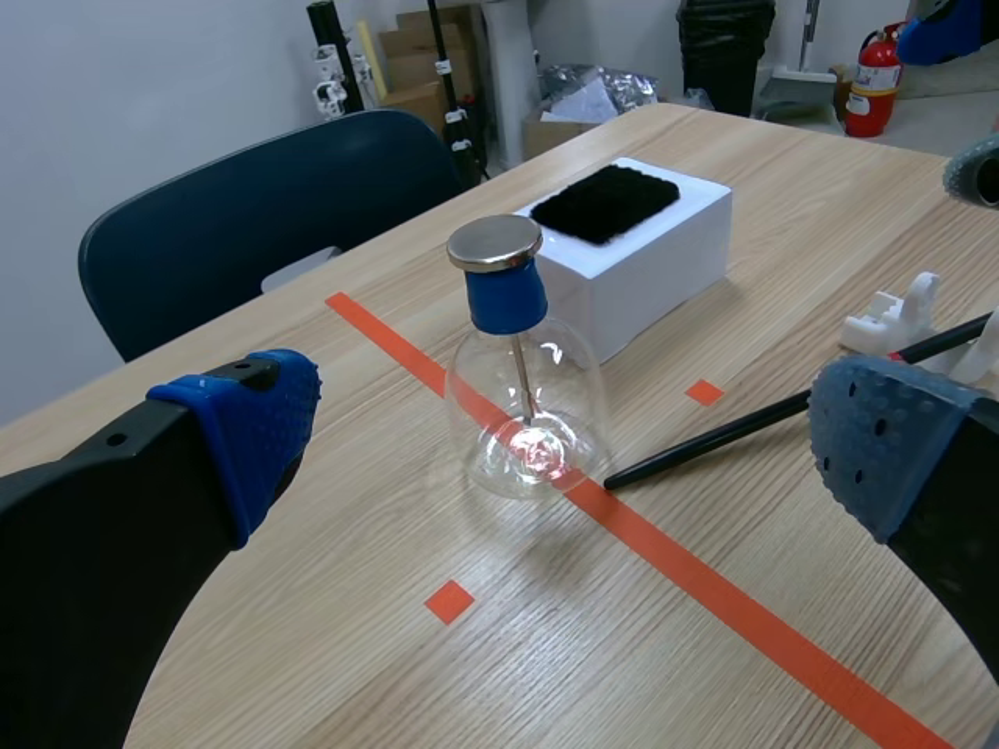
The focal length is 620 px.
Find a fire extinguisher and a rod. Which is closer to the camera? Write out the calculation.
Fire extinguisher: at (879, 69), depth ≈ 223.5 cm
Rod: at (723, 436), depth ≈ 36.6 cm
Depths: 36.6 < 223.5
Answer: rod
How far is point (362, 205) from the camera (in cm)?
74.8
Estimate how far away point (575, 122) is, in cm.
212.2
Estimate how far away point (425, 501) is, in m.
0.380
